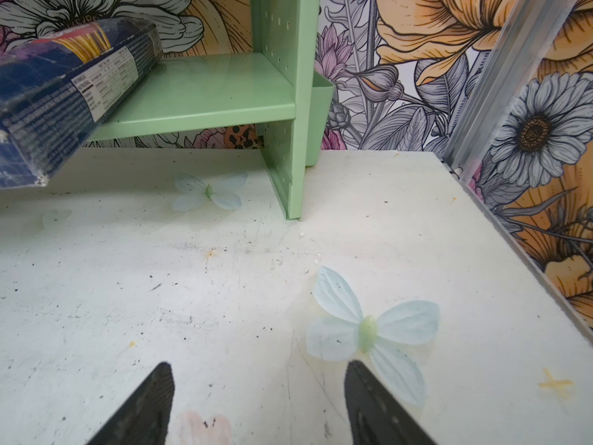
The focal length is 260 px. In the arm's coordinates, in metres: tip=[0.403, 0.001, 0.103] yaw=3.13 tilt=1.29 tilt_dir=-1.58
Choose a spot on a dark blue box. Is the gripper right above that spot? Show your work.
Dark blue box: pixel (18, 118)
Going straight down, the gripper lands at: (261, 438)
Gap right in the picture ≈ -0.105 m
Gap up in the picture ≈ 0.084 m
Picture right, in the arm's axes = (cos(yaw), sin(yaw)) = (cos(3.13), sin(3.13)) = (-1.000, 0.012)
Picture up, in the arm's axes = (-sin(yaw), cos(yaw)) = (-0.012, -1.000)
Move = gap right × picture right + gap up × picture up = -0.105 × (-1.000, 0.012) + 0.084 × (-0.012, -1.000) = (0.104, -0.085) m
Goal = tip + move = (0.403, 0.001) + (0.104, -0.085) = (0.507, -0.084) m
Length of the move = √(0.104² + (-0.085)²) = 0.134 m
Lined up (within 0.02 m)? 0.134 ≥ 0.02, so no
